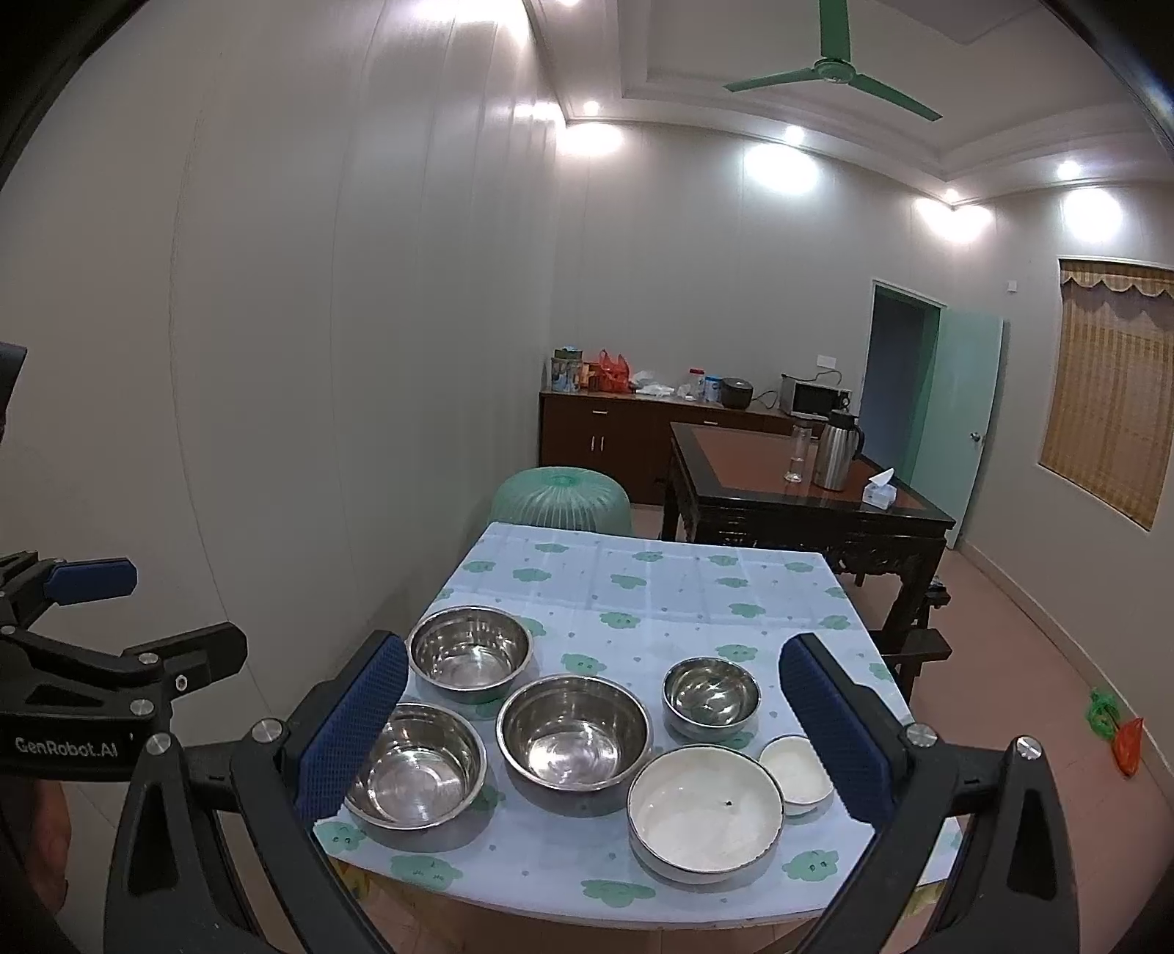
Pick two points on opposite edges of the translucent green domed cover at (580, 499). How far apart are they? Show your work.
True span ≈ 50.2 cm
Edges: (497, 490), (628, 505)
Span in pixels = √((628 − 497)² + (505 − 490)²) = 132 px
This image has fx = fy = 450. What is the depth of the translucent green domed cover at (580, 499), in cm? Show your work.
Depth = focal length × true span ÷ span in pixels = 450 × 50.2 ÷ 132 = 171.1 cm
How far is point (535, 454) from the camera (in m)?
2.95
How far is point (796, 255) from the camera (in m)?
2.82
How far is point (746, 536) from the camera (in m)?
1.24
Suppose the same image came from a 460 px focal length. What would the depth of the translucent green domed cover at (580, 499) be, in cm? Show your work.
Depth = focal length × true span ÷ span in pixels = 460 × 50.2 ÷ 132 = 174.9 cm
